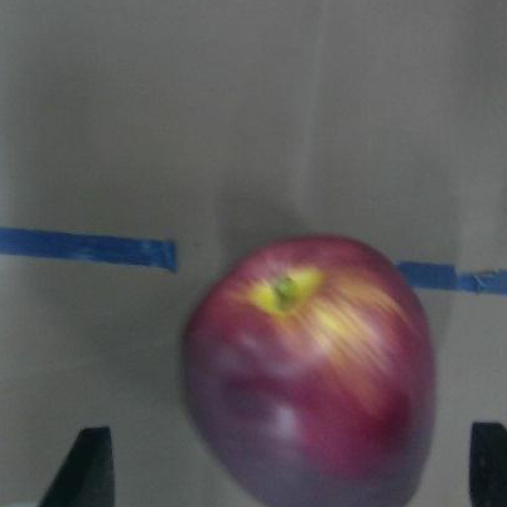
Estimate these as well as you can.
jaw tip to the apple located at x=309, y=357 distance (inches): 1.0
